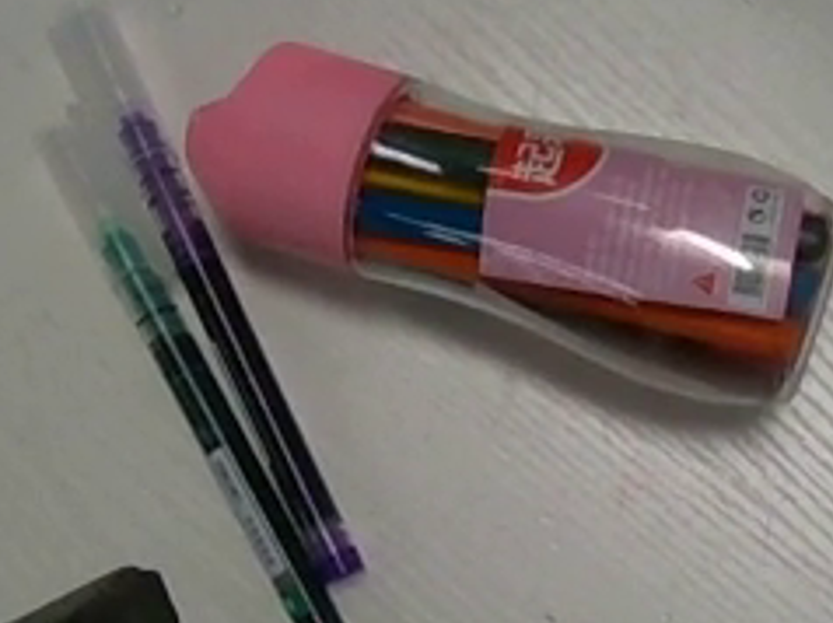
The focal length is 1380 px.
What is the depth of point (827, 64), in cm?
30.7
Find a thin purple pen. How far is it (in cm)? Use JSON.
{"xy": [85, 40], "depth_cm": 31.1}
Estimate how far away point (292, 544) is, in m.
0.29
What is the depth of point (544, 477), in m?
0.30
